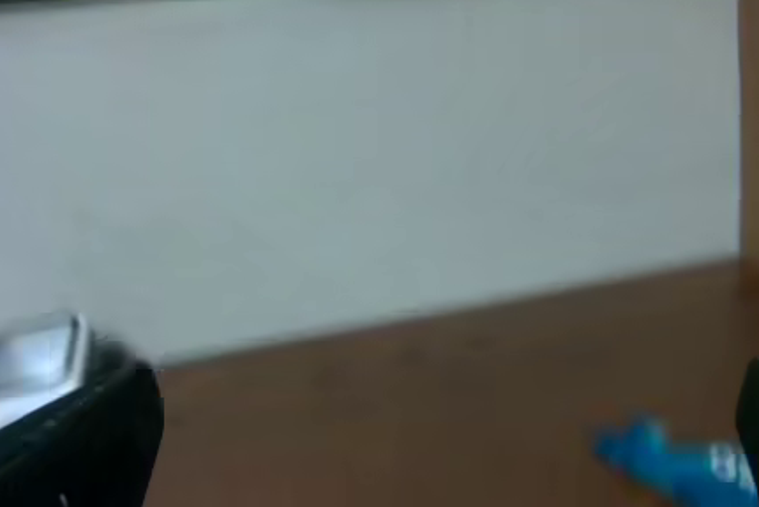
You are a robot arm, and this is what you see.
side-to-side offset of the blue packet seen at <676, 465> from fingertips
Use centimetres. -> 15.9 cm to the right
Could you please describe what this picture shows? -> It is a blurry view of a brown surface in front of a plain pale wall or panel, with a bright blue item at the lower right and dark gripper parts at the edges.
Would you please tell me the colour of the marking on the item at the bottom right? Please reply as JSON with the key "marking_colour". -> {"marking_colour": "white"}
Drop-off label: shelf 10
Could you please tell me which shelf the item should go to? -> Shelf 10
How far ahead of the fingertips, in the direction they point, is the blue packet seen at <676, 465>, in centimetres? -> 20.8 cm
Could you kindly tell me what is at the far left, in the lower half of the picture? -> It is a dark, rounded gripper part with a pale, silvery, rectangular-looking item on top.
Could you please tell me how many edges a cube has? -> A cube has 12 edges.
Which vertical adjustment, up or down in the camera picture, aims the jaws straight at the blue packet seen at <676, 465>? -> Down
